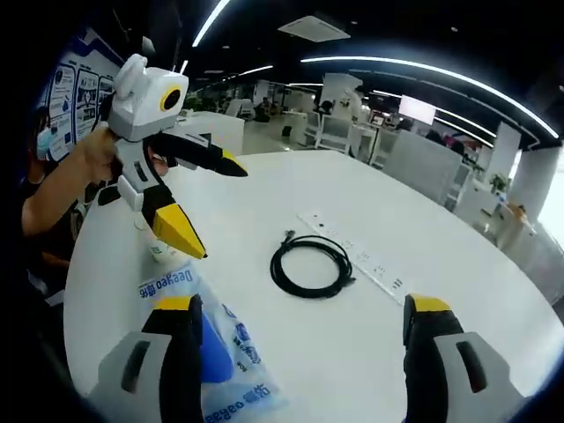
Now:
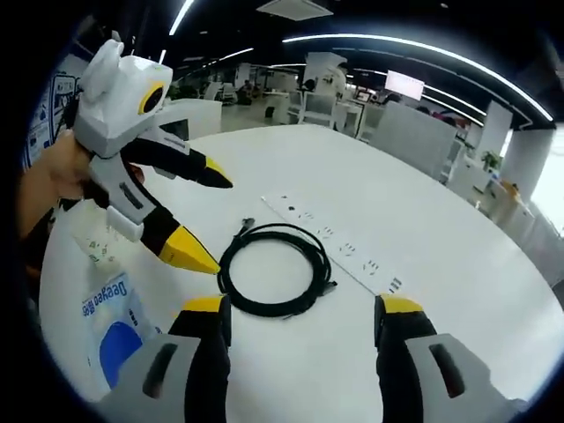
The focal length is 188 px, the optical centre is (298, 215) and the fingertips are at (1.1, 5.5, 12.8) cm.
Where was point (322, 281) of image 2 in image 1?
[345, 277]
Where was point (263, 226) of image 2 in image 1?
[302, 237]
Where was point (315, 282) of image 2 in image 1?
[341, 277]
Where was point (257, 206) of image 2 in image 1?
[295, 221]
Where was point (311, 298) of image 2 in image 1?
[338, 287]
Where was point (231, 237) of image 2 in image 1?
[278, 243]
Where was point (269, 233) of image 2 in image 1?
[307, 243]
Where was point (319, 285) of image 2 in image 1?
[343, 279]
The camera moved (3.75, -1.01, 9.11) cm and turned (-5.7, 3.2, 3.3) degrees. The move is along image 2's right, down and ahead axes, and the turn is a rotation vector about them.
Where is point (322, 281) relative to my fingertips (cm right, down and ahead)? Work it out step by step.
Same point in image 1: (345, 277)
Lens distortion: small
Corrected for the turn = (345, 277) rotated by (5.7, -3.2, -3.3) degrees = (336, 254)
Disparity in y = 254 − 281 = -27 px
Pixels from centre = 254 − 215 = 39 px
Depth = (focal length × move down − pixels from centre × move ahead) / disparity = (188 × (-1.01) − 39 × 9.11) / (-27) = (-189.88 − 355.29) / (-27) = -545.17 / (-27) = 20.2 cm
Right of the camera ≈ 2.6 cm
Down from the camera ≈ 7.5 cm
From the fingertips = (right, down, depth) − fingertips = (2.6, 7.5, 20.2) − (1.1, 5.5, 12.8) = (1.5, 2.0, 7.4) cm
Between the fingers? no
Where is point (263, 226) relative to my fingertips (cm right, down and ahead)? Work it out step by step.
Same point in image 1: (302, 237)
Lens distortion: small
Corrected for the turn = (302, 237) rotated by (5.7, -3.2, -3.3) degrees = (292, 218)
Disparity in x = 292 − 263 = 29 px
Pixels from centre = 292 − 298 = -6 px
Depth = (focal length × move right − pixels from centre × move ahead) / disparity = (188 × 3.75 − (-6) × 9.11) / 29 = (705 − (-54.66)) / 29 = 759.66 / 29 = 26.2 cm
Right of the camera ≈ -4.9 cm
Down from the camera ≈ 1.7 cm
From the fingertips = (right, down, depth) − fingertips = (-4.9, 1.7, 26.2) − (1.1, 5.5, 12.8) = (-6.0, -3.8, 13.4) cm
Between the fingers? no
